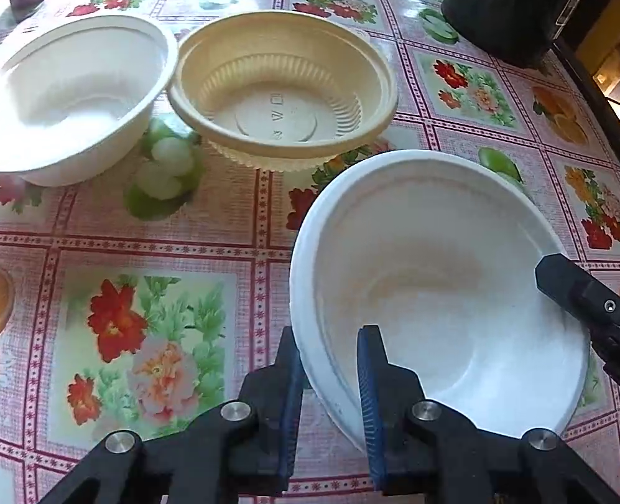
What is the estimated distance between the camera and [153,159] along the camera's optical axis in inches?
8.79

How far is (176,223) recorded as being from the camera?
8.10 inches

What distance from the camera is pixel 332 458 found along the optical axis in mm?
166

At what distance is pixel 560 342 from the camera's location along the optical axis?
0.140 meters

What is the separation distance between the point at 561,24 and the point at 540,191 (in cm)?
24.3

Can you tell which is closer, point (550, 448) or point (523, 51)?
point (550, 448)

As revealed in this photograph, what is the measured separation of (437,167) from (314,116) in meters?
0.136

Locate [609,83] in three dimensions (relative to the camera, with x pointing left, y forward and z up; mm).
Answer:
(-1068, 959, 599)

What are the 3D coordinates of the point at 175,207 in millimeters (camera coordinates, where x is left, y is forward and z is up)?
(78, 210, 25)

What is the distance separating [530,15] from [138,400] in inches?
19.34

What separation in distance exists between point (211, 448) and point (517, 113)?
38.0 centimetres

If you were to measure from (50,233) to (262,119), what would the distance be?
15.6 centimetres

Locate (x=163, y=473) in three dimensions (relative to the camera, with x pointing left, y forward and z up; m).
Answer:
(0.030, 0.065, -0.045)

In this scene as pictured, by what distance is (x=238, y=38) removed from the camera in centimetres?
24.2

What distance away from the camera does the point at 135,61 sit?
0.732 feet

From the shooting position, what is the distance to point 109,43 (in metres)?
0.221

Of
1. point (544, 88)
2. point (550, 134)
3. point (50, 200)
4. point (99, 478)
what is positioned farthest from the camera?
point (544, 88)

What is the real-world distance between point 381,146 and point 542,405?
0.639 ft

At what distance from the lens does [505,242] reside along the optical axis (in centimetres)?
15.9

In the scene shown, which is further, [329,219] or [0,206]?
[0,206]

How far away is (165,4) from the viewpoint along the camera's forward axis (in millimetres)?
314

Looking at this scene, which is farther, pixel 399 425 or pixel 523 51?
pixel 523 51

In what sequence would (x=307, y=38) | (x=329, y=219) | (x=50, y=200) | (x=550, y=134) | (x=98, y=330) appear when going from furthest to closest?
(x=550, y=134) → (x=307, y=38) → (x=50, y=200) → (x=98, y=330) → (x=329, y=219)
